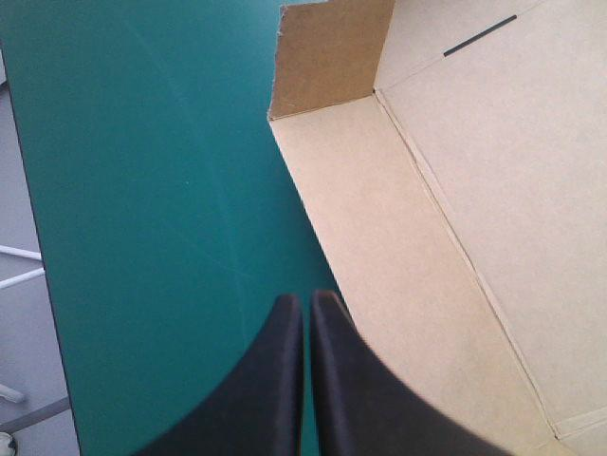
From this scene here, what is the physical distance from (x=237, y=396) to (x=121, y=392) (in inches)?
15.58

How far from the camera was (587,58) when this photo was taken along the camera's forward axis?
1.124ft

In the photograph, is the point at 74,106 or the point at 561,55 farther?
the point at 74,106

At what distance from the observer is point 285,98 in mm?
341

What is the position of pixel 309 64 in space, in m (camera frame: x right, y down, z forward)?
(0.007, -0.098, 0.328)

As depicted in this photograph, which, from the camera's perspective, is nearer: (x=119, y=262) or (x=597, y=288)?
(x=597, y=288)

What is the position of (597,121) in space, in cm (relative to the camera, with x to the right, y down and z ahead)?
(20.9, -5.9, 33.3)

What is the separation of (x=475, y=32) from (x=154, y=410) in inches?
16.04

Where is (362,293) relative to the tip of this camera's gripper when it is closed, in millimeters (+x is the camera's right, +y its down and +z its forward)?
(41, 28, 194)

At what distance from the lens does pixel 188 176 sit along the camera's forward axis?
0.434m

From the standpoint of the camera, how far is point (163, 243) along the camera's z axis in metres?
0.429

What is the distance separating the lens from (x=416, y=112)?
1.232 feet

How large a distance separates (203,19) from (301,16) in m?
0.201

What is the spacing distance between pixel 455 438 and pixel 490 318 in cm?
29.9

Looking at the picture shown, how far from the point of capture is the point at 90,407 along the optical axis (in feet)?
1.387

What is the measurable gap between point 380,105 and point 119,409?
0.344 metres

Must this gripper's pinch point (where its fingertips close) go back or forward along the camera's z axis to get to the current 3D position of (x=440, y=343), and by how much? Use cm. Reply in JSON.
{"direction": "forward", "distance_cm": 19.4}

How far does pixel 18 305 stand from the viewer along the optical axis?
4.582ft

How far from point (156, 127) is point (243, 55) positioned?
0.109 metres

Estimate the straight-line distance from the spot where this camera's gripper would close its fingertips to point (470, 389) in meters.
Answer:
0.233

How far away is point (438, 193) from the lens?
35.9 centimetres

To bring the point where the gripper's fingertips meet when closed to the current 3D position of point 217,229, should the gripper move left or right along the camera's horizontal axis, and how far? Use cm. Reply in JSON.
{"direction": "left", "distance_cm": 7.4}

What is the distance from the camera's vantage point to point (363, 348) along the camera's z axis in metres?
0.089

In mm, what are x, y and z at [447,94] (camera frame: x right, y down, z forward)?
(116, -87, 370)
